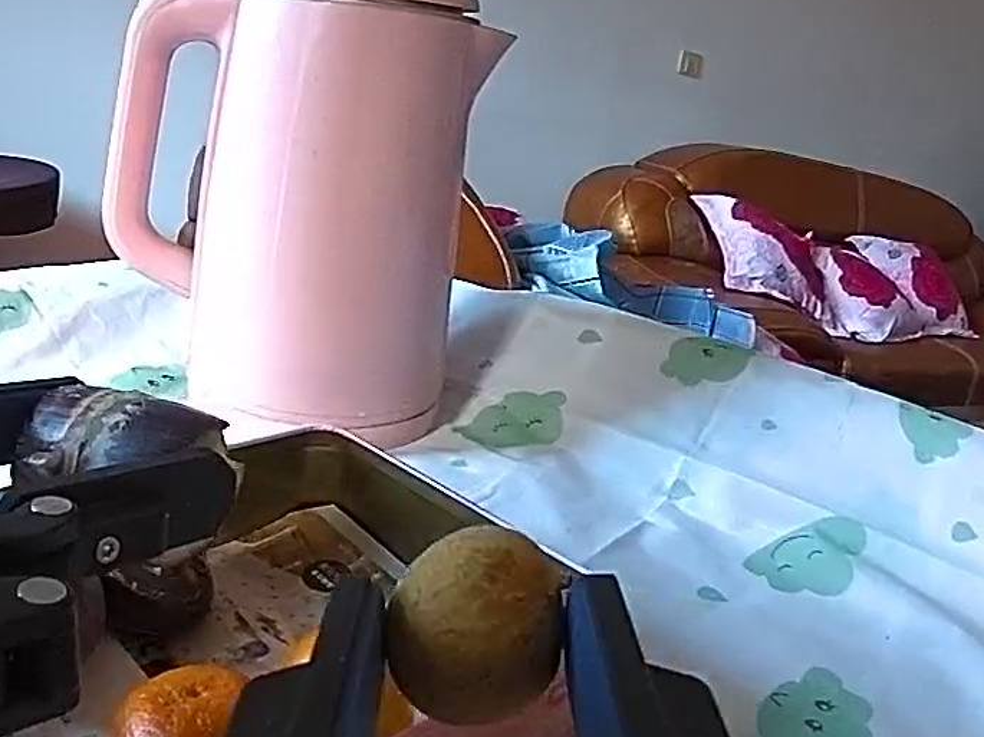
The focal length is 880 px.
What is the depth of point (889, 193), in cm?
312.2
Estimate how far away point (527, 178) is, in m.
2.814
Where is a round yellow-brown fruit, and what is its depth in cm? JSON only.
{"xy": [476, 605], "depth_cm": 11.4}
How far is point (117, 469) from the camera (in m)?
0.150
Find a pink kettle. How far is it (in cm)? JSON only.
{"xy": [316, 262], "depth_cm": 41.0}
